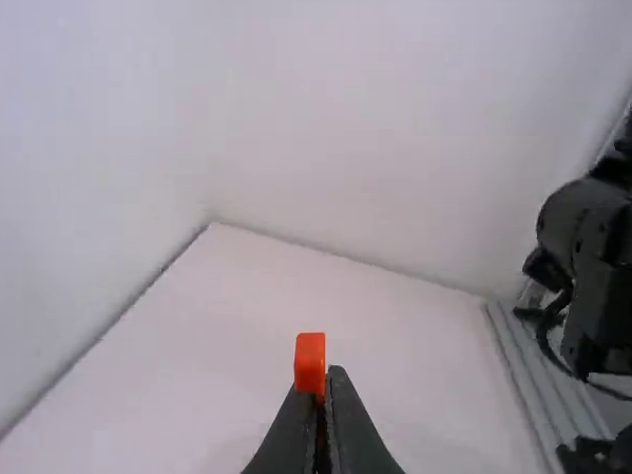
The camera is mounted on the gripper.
In this image, the depth of the spot at pixel (291, 326) is roughly 74 cm.
From where the picture was taken, the spot at pixel (37, 117) is about 41 cm away.
When the spot at pixel (524, 309) and the spot at pixel (312, 394) are compared by camera distance, the farther is the spot at pixel (524, 309).
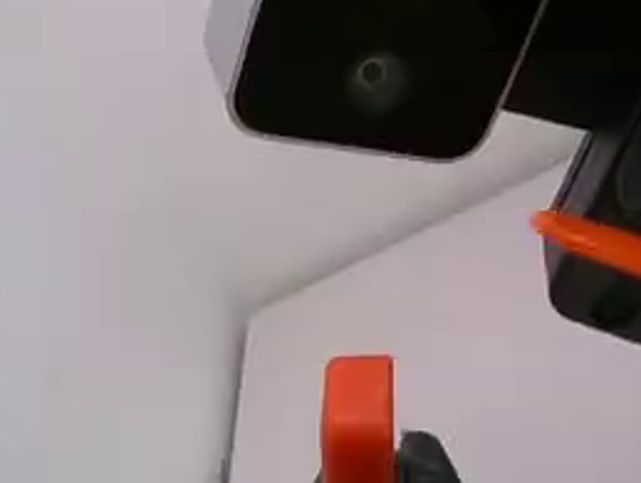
In this image, the depth of the spot at pixel (369, 38) is roughly 13 cm.
From where the picture was taken, the spot at pixel (77, 115) is about 95 cm away.
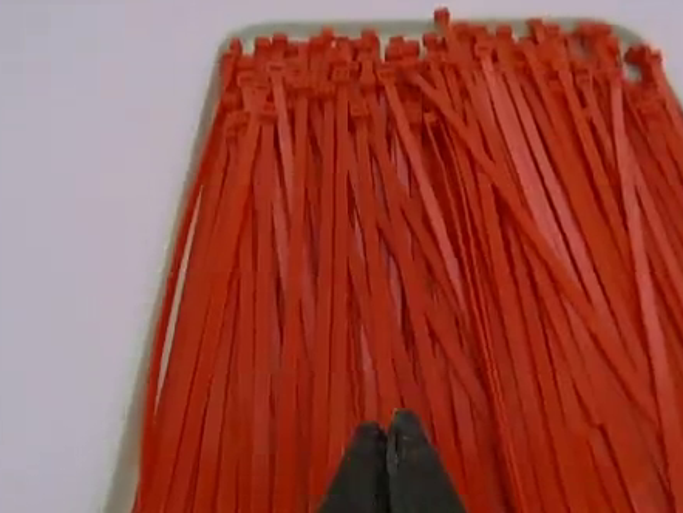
In this image, the depth of the spot at pixel (383, 263) is roughly 26 cm.
From where the picture was taken, the spot at pixel (149, 176) is about 31 cm away.
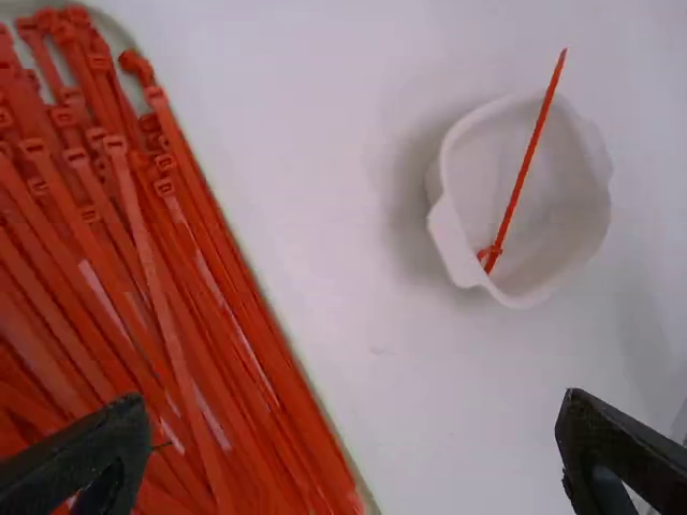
In this image, the depth of the spot at pixel (423, 493) is roughly 28 cm.
From where the picture was taken, the spot at pixel (315, 310) is about 26 cm away.
